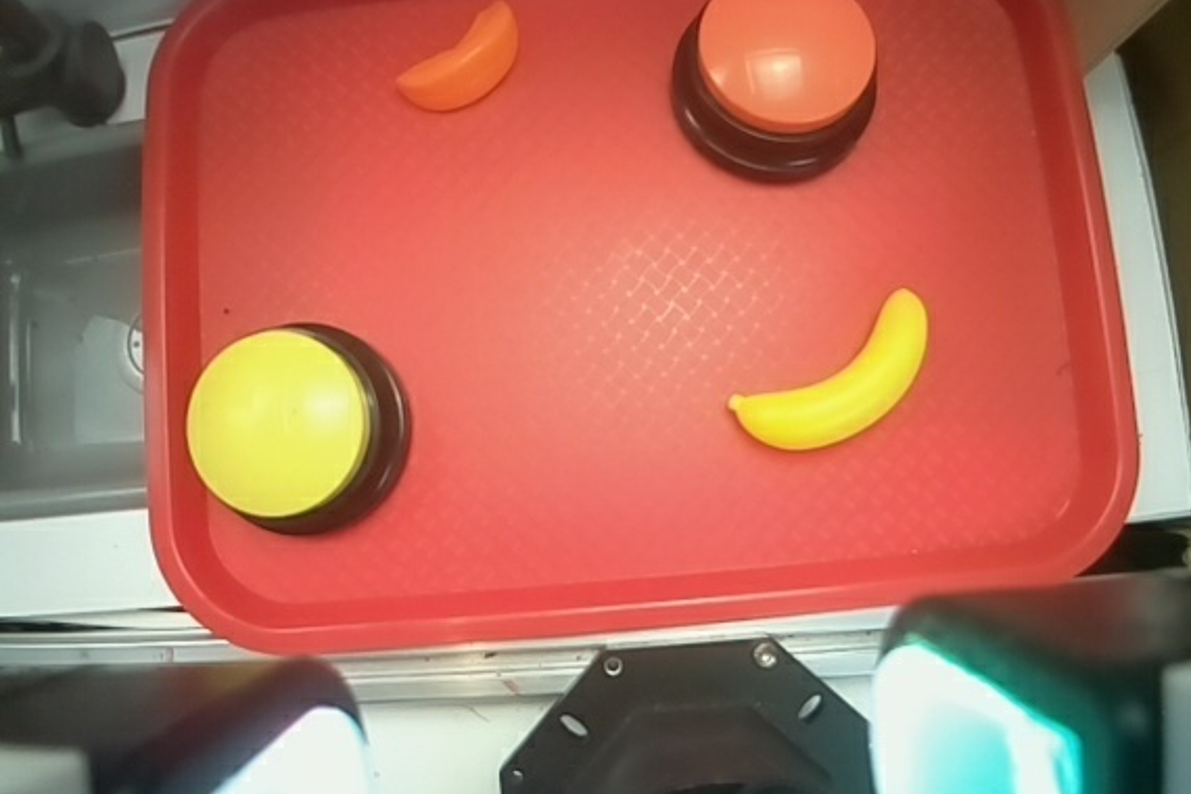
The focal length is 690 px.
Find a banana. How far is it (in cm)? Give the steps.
Pixel: (843, 385)
Endpoints: (759, 439), (929, 329)
Size in the image = √((929 − 759)² + (439 − 329)²) = 202 px
Physical size ≈ 8.6 cm
Depth = focal length × physical size ÷ size in the image = 690 × 8.6 ÷ 202 = 29.4 cm
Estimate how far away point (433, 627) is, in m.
0.278
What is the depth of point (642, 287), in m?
0.299
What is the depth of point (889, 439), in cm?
29.6
